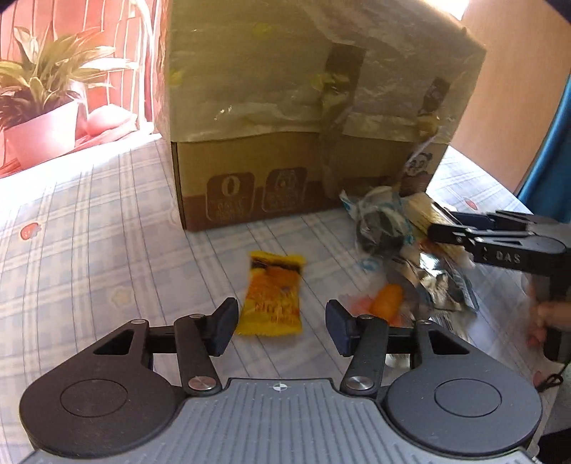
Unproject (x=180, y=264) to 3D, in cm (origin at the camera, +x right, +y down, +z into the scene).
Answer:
(-7.5, 1.7, 18.9)

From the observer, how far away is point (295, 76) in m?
0.141

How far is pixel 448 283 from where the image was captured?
193mm

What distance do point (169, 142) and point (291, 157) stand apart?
0.087 m

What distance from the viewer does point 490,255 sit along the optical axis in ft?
0.543

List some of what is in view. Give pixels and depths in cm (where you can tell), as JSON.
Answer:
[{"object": "yellow snack packet", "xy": [273, 296], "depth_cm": 17.5}, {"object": "potted plant", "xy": [43, 107]}]

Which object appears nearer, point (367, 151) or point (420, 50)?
point (420, 50)

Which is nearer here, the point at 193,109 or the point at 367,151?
the point at 193,109

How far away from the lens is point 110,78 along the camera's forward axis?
0.319m

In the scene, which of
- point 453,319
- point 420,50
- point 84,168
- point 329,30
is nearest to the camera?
point 329,30

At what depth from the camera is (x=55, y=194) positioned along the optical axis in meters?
0.218

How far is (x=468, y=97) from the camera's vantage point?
204mm

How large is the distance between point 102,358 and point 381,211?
9.06 inches

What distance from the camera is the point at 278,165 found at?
0.626 feet

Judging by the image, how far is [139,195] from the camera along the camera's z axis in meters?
0.234

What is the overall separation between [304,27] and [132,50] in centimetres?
38.5

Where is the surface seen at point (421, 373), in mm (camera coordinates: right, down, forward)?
(39, 36, 59)

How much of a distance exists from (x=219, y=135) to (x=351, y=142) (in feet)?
0.346
